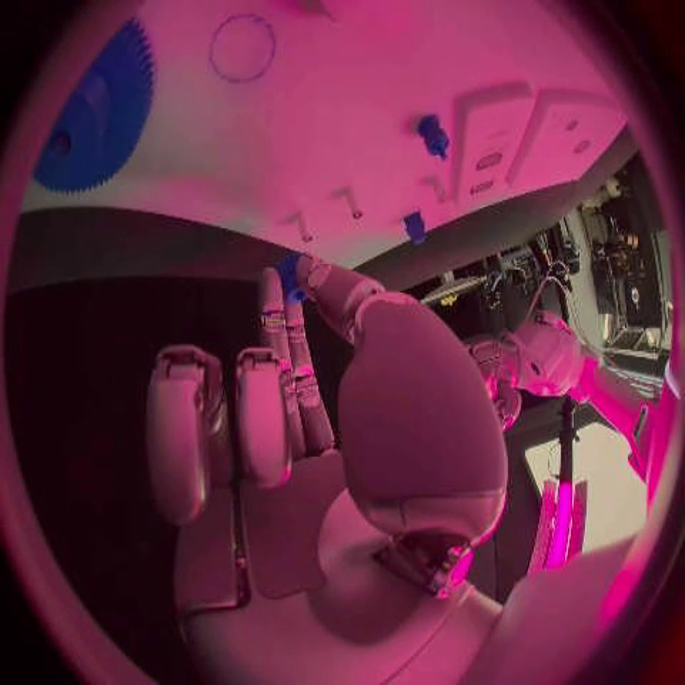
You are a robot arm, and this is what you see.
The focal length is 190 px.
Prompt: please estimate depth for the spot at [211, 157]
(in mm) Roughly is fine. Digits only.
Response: 67

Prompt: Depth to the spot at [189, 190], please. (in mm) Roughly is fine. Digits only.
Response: 77

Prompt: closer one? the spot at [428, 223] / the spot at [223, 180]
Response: spot at [223, 180]

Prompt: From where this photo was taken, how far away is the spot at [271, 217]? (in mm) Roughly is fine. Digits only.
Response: 132

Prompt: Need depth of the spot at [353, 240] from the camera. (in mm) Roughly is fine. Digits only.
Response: 211

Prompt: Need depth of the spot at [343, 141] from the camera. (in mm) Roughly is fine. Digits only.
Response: 87

